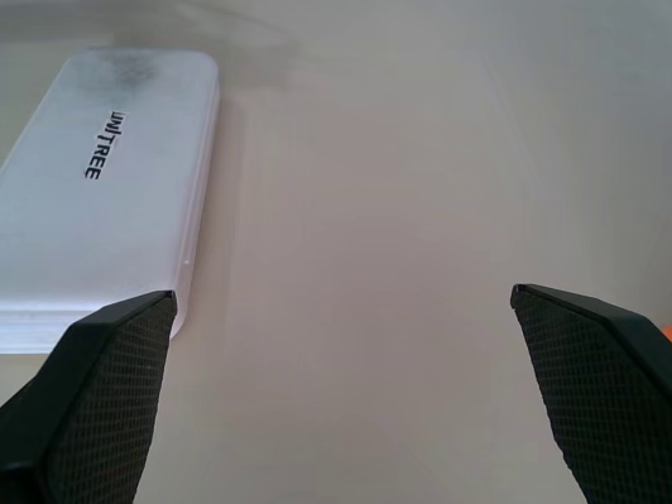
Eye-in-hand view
Work out whether the spot at (605, 459) or the spot at (116, 288) is the more distant one. the spot at (116, 288)
Work out whether the spot at (87, 435) or the spot at (187, 224) is the more distant one. the spot at (187, 224)
Work out whether the spot at (629, 423) or the spot at (204, 185) is the more distant one. the spot at (204, 185)
distance from camera to the spot at (584, 364)? 0.078 meters
In the actual world, the spot at (629, 423) is how far from the spot at (204, 185)? 0.195 meters
